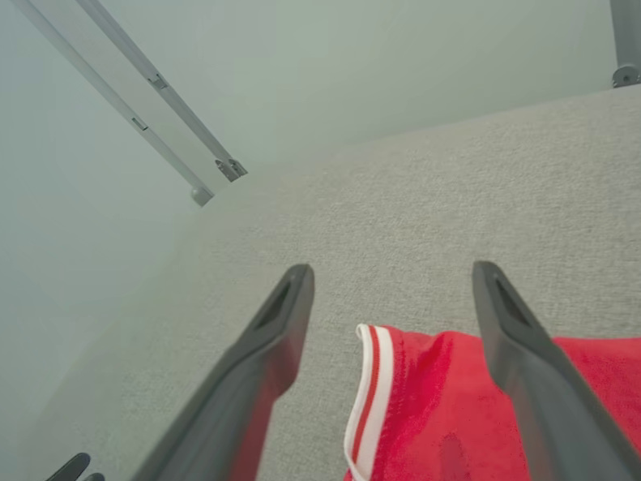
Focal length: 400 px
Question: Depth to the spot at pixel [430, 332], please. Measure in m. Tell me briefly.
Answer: 0.232 m.

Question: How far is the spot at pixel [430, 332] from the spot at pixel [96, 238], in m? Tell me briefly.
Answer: Straight line: 0.809 m.

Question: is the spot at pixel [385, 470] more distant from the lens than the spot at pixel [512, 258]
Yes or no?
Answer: no

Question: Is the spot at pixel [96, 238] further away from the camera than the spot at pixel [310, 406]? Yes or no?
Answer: yes

